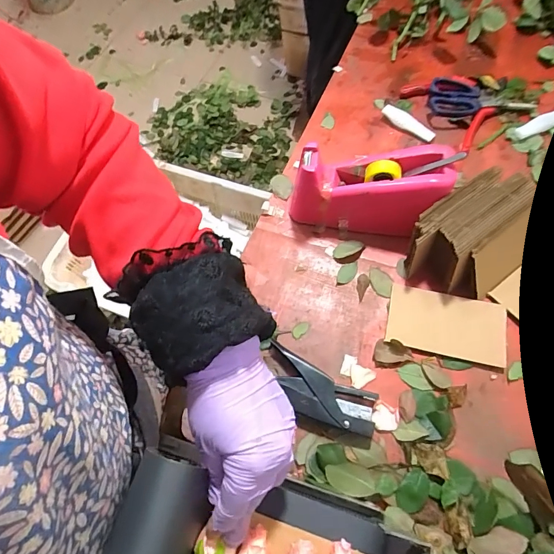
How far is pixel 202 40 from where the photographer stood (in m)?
2.035

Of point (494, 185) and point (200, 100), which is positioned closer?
point (494, 185)

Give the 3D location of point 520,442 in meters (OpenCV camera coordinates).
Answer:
(0.264, 0.180, 0.413)

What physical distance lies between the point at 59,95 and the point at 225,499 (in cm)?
28.3

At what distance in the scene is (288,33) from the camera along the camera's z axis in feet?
5.336

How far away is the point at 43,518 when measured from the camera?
0.594 ft

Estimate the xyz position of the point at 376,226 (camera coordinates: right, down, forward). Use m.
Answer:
(0.137, -0.069, 0.525)

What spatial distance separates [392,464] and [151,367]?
0.286 m

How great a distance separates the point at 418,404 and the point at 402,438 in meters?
0.043

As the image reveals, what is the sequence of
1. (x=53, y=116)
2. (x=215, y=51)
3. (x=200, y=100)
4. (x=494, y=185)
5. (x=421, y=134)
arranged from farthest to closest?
1. (x=215, y=51)
2. (x=200, y=100)
3. (x=421, y=134)
4. (x=494, y=185)
5. (x=53, y=116)

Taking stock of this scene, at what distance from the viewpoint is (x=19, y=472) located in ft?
0.529

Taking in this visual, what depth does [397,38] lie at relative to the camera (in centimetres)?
68.0

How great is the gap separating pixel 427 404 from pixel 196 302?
314mm

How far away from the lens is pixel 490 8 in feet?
2.062

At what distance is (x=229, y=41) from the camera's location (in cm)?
194.9

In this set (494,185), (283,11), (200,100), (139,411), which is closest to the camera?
(139,411)

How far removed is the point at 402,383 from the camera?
17.65 inches

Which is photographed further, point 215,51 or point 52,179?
point 215,51

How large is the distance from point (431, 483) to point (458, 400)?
95 mm

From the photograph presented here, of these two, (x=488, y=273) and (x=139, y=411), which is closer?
(x=139, y=411)

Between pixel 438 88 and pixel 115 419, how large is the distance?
64.1cm

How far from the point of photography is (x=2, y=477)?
154 mm

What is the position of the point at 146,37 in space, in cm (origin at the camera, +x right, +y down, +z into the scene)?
(-68.1, -124.9, 200.1)
